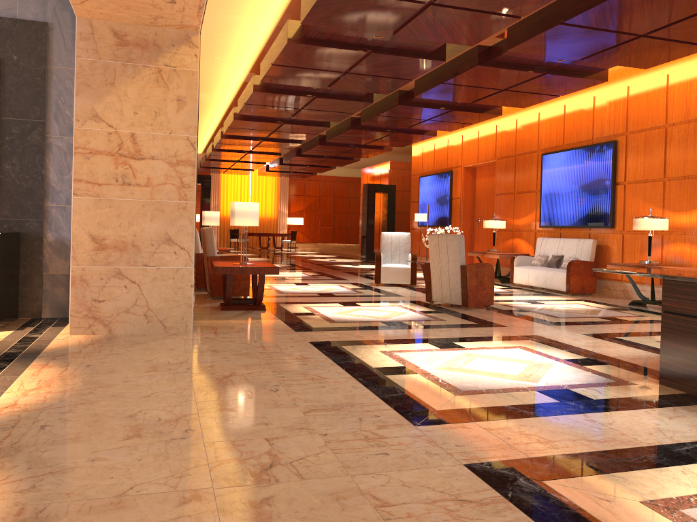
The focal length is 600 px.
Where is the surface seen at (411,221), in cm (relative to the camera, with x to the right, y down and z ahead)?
(188, -47, 1804)

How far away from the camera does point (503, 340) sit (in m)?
5.57

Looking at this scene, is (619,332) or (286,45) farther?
(286,45)

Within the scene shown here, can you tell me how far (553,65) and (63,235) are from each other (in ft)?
22.0

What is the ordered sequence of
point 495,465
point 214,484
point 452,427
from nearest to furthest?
point 214,484 < point 495,465 < point 452,427

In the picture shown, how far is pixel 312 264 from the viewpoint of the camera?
16483 millimetres

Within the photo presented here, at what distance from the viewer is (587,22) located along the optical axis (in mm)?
6464

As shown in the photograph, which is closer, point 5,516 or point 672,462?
point 5,516

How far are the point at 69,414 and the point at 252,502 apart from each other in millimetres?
1420

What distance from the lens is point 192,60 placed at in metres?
5.45

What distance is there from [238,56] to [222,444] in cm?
973

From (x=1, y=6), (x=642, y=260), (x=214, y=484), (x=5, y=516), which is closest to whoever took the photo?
(x=5, y=516)

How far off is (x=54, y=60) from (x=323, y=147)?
11046 millimetres

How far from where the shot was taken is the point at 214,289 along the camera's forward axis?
799 cm

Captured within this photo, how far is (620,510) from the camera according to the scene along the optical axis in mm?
2162

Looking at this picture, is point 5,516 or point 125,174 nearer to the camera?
point 5,516

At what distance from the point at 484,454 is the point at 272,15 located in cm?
793

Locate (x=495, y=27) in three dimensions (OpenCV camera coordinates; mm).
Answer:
(1641, -2335, 6716)

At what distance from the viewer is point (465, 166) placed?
49.3 feet

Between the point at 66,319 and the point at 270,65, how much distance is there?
450 cm

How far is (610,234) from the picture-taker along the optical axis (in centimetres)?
1004

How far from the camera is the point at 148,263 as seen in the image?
5374 millimetres

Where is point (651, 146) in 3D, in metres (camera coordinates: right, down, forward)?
(4.65, -1.39, 9.26)
